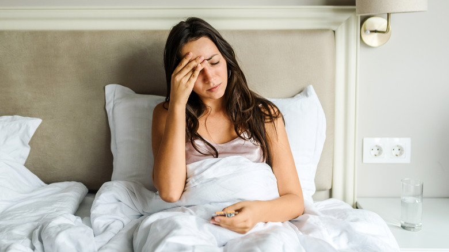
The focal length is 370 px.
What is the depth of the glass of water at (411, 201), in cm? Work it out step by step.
Opposite edges: (412, 178), (410, 231)
Real size ≈ 18.9 cm
Size in the image = √((412 - 410)² + (231 - 178)²) = 53 px
Distance from the camera = focal length × real size / size in the image = 370 × 18.9 / 53 = 131.9 cm
